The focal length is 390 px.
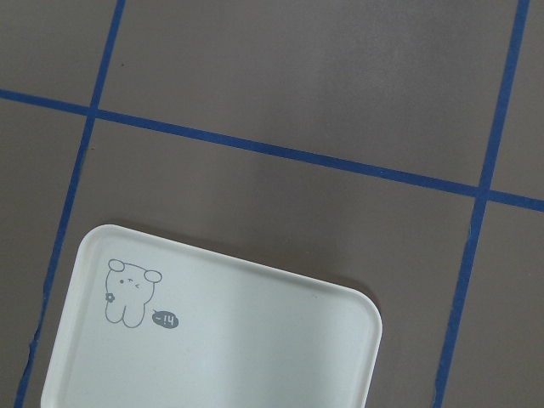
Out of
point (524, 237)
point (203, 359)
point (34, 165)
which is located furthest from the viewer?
point (34, 165)

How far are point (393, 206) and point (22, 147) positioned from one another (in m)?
0.402

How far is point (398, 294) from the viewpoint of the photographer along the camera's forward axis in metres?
0.366

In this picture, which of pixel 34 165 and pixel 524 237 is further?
pixel 34 165

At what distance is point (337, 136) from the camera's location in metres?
0.384

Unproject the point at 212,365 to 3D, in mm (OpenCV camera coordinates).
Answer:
(-58, 160, 385)

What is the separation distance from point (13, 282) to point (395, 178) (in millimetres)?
418

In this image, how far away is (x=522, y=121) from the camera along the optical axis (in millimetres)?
360

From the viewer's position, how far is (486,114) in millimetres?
365

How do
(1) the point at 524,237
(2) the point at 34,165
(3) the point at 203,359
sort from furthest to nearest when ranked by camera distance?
1. (2) the point at 34,165
2. (3) the point at 203,359
3. (1) the point at 524,237

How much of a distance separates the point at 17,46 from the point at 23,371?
14.20 inches

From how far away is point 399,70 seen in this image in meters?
0.379

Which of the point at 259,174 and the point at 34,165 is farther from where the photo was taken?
the point at 34,165

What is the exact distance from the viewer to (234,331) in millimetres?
384

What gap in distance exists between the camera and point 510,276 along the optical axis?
35.3 centimetres

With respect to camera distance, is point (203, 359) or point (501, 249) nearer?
point (501, 249)

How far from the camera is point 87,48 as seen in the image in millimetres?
429

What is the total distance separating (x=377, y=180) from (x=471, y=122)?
0.101 meters

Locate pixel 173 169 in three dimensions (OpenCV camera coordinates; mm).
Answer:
(-102, -34, 406)

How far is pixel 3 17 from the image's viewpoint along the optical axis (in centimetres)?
44.8

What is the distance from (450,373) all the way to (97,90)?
0.453 meters

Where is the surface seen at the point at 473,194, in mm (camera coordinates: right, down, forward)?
(186, -8, 362)

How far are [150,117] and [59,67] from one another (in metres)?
0.123
